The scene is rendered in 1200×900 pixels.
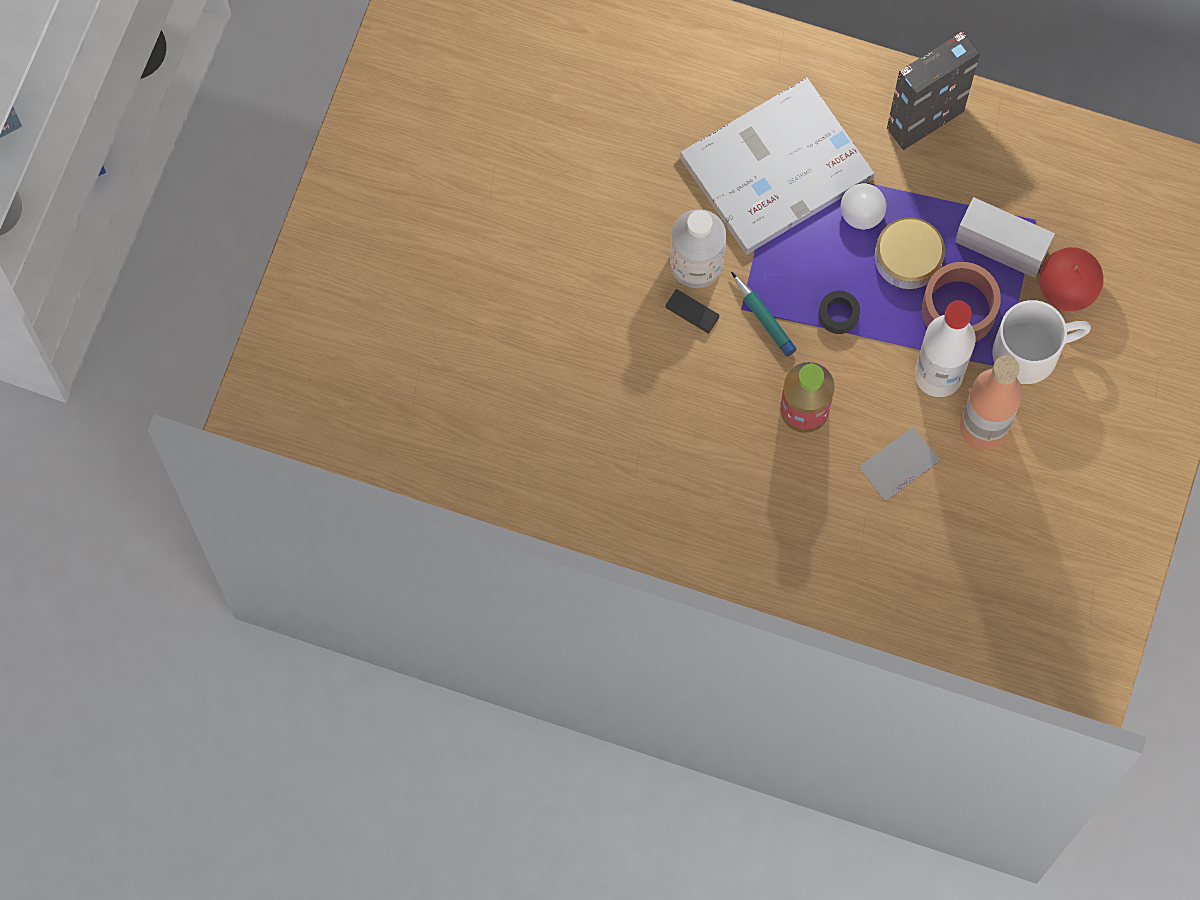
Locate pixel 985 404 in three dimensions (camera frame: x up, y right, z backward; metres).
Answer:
(0.054, 0.456, -3.811)

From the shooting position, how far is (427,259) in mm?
4025

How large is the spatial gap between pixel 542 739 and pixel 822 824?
41.1cm

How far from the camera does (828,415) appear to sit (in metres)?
3.957

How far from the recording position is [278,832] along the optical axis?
451.5 centimetres

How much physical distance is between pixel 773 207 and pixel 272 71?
3.676ft

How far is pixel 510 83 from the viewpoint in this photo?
13.430ft

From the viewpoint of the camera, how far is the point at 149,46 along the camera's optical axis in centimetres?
451.3

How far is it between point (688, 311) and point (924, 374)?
0.998 ft

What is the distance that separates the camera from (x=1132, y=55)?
14.366 feet

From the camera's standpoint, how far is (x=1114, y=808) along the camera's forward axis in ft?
14.842

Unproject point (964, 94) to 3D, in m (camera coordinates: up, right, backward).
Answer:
(0.443, 0.454, -4.016)

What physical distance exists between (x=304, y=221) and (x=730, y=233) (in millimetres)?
534

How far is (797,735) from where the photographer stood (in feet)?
13.485

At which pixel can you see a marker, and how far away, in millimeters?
[766, 318], 3981 millimeters
